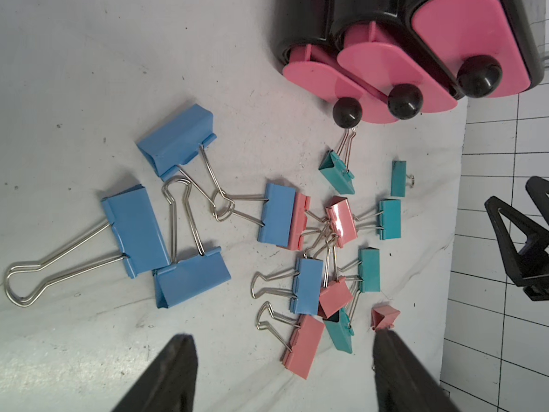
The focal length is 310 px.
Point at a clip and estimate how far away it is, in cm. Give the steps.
Position in the image: (172, 144)
Edges: (150, 163), (212, 117)
Apparent span = √((212 − 150)² + (163 − 117)²) = 77 px
True span ≈ 5.3 cm
Distance = focal length × true span ÷ apparent span = 310 × 5.3 ÷ 77 = 21.3 cm
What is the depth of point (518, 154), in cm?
73.5
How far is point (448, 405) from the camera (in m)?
0.065
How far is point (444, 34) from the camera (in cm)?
22.0
